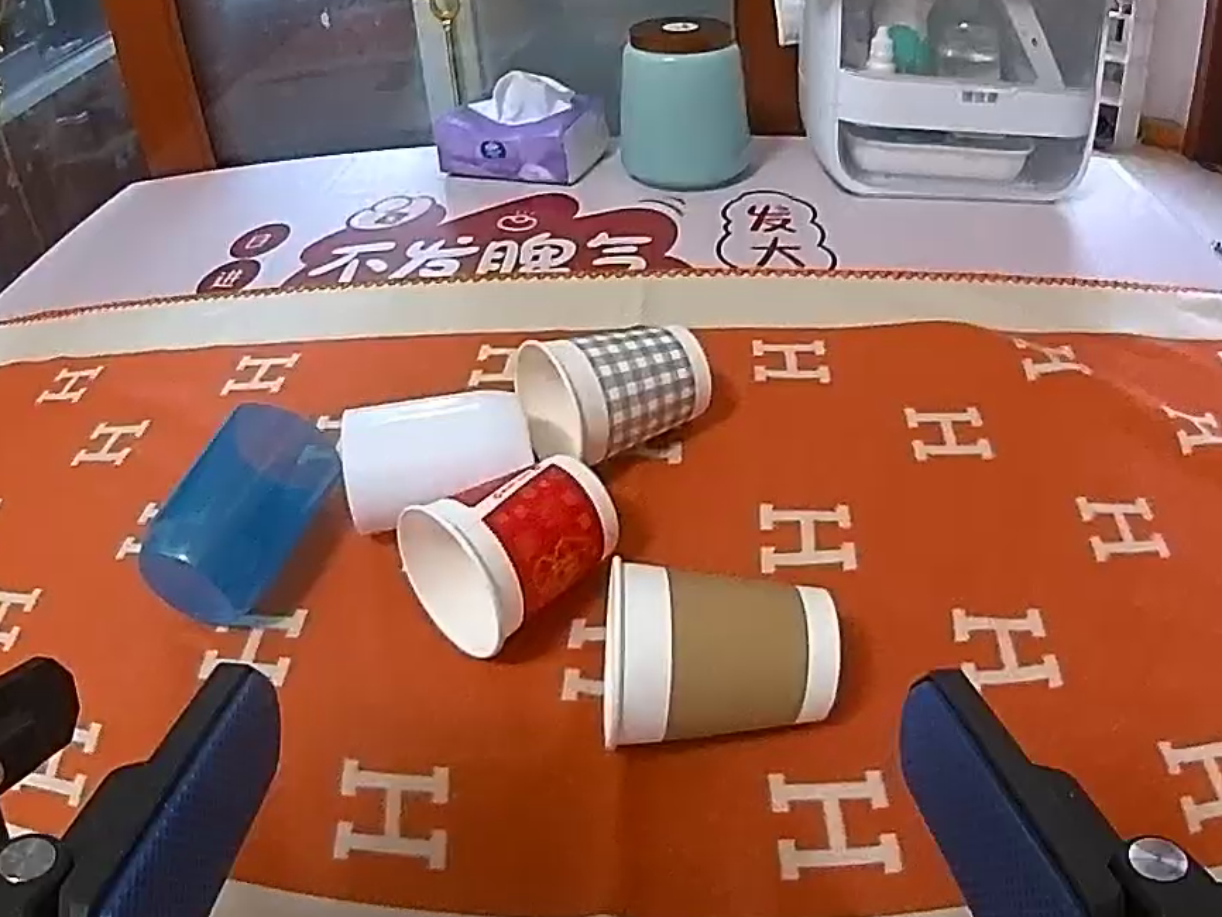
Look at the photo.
Quick check: is the red paper cup located at column 500, row 552 too wide for fingers that open to 20 mm? yes
To bring the blue plastic cup located at column 234, row 519 to the red paper cup located at column 500, row 552, is the motion to the right or to the left in the image? right
Compared to the blue plastic cup located at column 234, row 519, is the white cup located at column 422, row 449 more to the left or to the right in this photo? right
